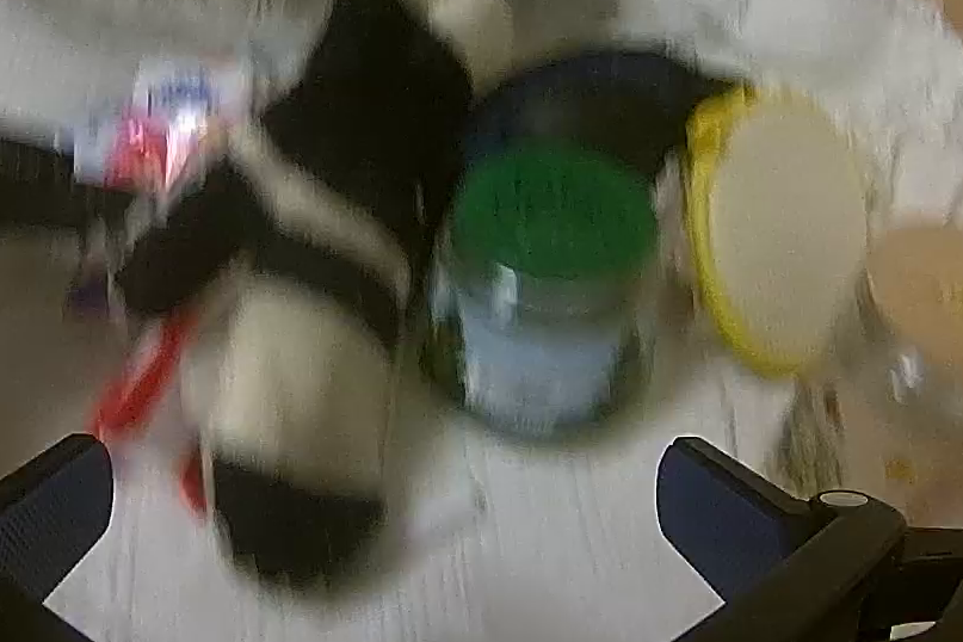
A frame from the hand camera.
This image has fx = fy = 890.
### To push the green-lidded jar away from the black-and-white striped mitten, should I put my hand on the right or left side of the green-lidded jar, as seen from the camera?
Left

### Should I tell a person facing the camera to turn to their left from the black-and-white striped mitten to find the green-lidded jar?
Yes

